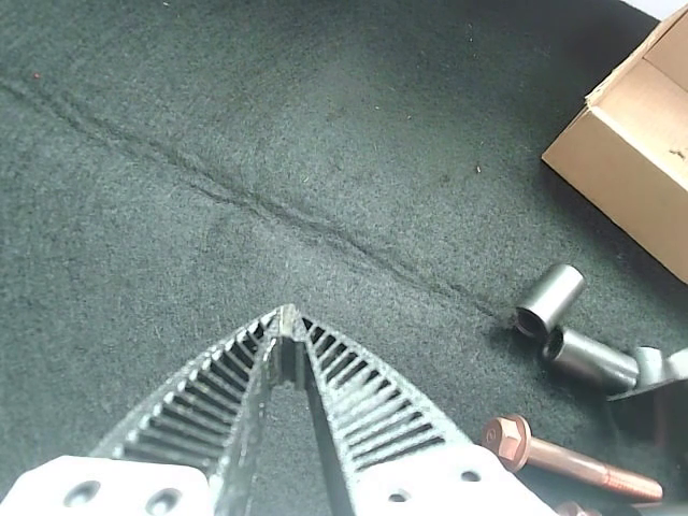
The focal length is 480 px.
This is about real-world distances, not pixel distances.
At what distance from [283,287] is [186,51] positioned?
0.184 meters

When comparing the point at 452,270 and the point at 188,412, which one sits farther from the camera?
the point at 452,270

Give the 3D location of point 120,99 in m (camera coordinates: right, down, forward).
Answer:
(-0.138, -0.096, 0.303)

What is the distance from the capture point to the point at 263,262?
0.279m

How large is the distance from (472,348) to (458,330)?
0.013 m

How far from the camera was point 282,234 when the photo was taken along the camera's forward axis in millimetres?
287

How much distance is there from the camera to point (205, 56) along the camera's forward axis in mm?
335

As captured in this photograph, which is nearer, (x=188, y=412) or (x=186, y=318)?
(x=188, y=412)

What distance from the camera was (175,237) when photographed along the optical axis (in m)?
0.277

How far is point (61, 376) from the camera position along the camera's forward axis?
231 millimetres

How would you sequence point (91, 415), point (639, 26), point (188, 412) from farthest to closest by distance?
point (639, 26) → point (91, 415) → point (188, 412)

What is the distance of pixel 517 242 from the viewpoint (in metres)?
0.308

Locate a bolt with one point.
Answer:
[570,457]

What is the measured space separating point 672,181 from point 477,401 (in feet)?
0.587

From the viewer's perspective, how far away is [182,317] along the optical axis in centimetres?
25.7

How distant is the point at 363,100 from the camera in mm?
346

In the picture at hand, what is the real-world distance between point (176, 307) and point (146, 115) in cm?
12.6

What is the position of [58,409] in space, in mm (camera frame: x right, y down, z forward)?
(-130, 71, 222)
